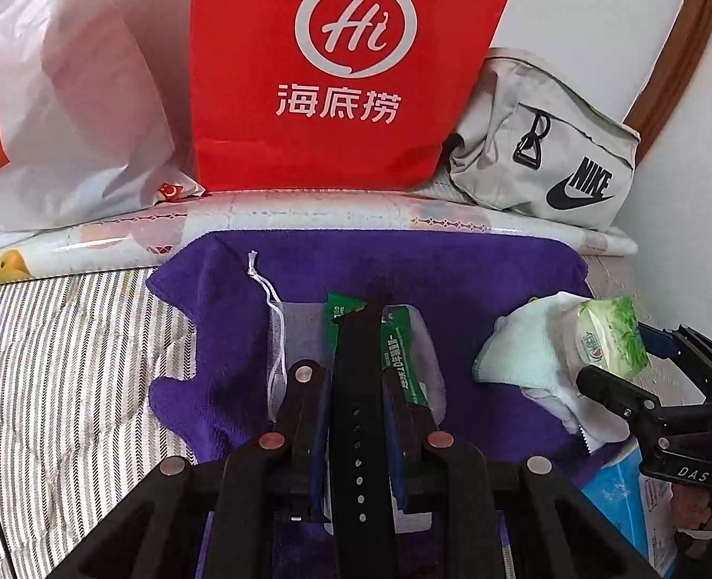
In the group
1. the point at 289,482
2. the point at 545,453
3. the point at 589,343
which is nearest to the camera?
the point at 289,482

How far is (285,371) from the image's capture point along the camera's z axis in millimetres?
178

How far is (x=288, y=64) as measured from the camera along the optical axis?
7.23 inches

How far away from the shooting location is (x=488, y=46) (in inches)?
7.66

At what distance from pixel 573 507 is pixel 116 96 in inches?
11.23

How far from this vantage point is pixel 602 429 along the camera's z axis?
0.164m

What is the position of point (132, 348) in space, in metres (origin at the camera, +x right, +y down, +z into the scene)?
(-0.143, 0.037, 0.171)

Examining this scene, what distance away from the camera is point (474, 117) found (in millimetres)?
284

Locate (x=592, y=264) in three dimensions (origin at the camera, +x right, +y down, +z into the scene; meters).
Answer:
(0.330, -0.037, 0.367)

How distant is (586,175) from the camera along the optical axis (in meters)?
0.298

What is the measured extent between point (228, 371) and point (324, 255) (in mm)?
102

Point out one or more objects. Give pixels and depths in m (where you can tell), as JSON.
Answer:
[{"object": "black strap", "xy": [359, 436], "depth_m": 0.093}, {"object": "striped bed", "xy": [57, 352]}, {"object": "rolled patterned sheet", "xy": [306, 214], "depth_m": 0.218}, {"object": "white Miniso bag", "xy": [52, 103]}, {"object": "green sachet", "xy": [402, 357], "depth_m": 0.171}, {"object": "red paper bag", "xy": [338, 60], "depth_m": 0.189}]

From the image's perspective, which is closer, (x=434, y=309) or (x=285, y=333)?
(x=285, y=333)

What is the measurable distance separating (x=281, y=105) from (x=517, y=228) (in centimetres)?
23.6

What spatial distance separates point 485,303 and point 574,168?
20.6 cm

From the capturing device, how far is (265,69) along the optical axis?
182 mm

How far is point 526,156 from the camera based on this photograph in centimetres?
28.2
